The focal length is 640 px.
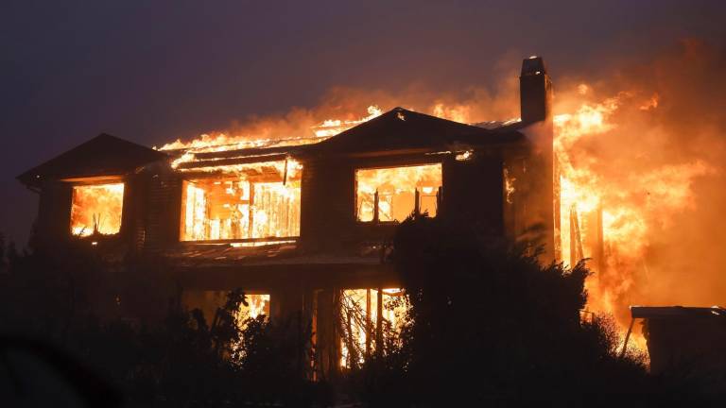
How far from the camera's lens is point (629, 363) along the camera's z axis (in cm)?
1038

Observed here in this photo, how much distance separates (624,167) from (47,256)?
1958cm

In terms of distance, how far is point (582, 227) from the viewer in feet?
71.9

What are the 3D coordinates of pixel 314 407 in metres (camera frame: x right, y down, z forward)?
(-0.71, 2.95, 9.23)

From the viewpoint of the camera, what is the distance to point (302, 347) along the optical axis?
9.84m

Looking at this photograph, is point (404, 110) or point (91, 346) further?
point (404, 110)

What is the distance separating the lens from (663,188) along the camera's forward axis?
25.6m

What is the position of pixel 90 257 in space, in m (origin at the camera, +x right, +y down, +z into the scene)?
(-5.40, 1.06, 12.59)

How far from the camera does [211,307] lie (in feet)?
59.7

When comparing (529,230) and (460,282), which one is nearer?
(460,282)

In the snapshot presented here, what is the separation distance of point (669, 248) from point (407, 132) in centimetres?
1920

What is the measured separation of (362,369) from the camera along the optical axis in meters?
10.2

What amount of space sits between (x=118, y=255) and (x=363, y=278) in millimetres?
8186

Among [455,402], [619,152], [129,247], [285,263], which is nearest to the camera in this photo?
[455,402]

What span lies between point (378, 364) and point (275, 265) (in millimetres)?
6010

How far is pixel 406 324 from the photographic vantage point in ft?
35.7

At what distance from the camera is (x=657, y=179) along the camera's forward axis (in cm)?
2508

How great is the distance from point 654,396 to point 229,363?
606 cm

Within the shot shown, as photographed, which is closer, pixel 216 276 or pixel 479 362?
pixel 479 362

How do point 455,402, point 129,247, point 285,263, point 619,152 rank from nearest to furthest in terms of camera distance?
point 455,402
point 285,263
point 129,247
point 619,152

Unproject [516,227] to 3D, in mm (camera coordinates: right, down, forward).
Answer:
(3954, 596, 16375)

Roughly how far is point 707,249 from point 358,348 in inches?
941

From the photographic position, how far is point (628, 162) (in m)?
24.0
